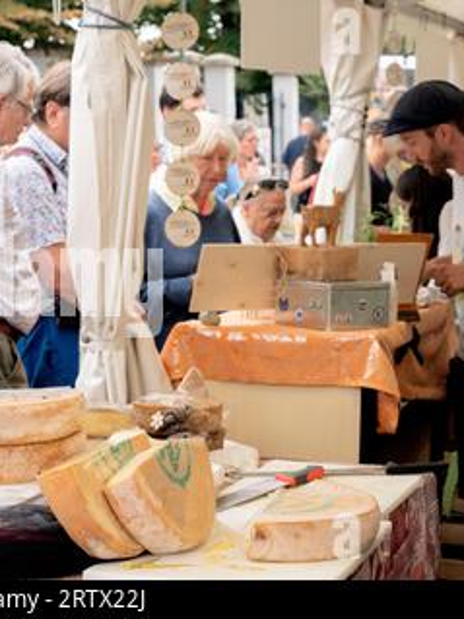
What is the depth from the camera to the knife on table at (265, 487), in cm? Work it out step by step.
Opposite edges: (216, 504), (326, 468)
Physical span across the view ≈ 19.5 cm
Span in the image = √((326 - 216)² + (504 - 468)²) = 116 px
Focal length ≈ 1330 px
Depth = focal length · physical span / span in the image = 1330 · 19.5 / 116 = 223.6 cm
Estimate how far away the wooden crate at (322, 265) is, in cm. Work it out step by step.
Opposite edges: (276, 262), (358, 263)
Physical span across the view ≈ 22.9 cm
Span in the image = √((358 - 276)² + (263 - 262)²) = 82 px
Depth = focal length · physical span / span in the image = 1330 · 22.9 / 82 = 371.4 cm
